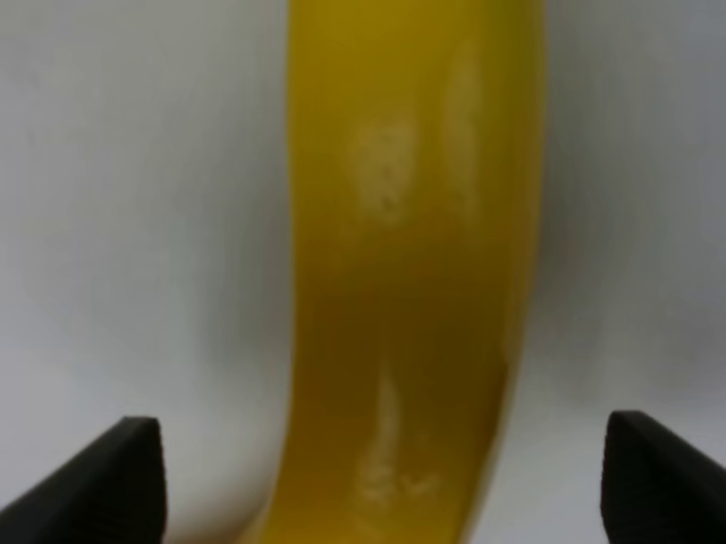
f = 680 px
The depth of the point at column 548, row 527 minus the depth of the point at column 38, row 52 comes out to 3.2 centimetres.
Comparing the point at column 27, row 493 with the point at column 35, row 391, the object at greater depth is the point at column 35, row 391.
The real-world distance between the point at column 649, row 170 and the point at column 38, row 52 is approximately 10.4 centimetres.
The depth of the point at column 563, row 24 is 10.8 centimetres.
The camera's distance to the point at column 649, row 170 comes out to 11.6 centimetres.
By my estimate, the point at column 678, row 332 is 12.7 centimetres from the camera.
